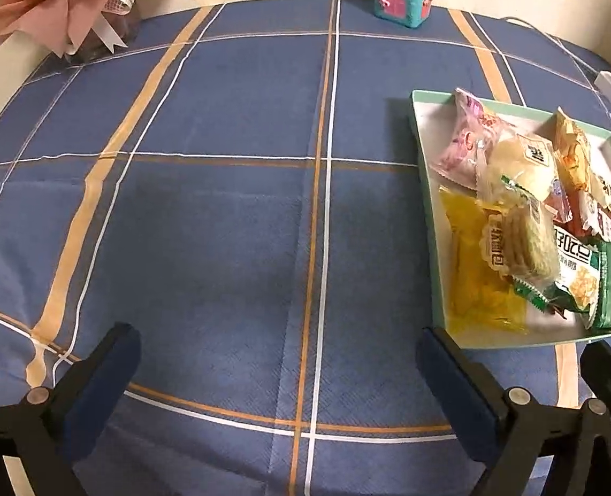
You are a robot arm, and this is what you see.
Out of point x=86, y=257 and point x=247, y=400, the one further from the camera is point x=86, y=257.
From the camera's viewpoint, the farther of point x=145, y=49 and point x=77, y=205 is point x=145, y=49.
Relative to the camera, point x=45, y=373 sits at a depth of 20 centimetres.
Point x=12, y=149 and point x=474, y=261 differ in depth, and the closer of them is point x=474, y=261.
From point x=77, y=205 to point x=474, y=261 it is 36 centimetres.
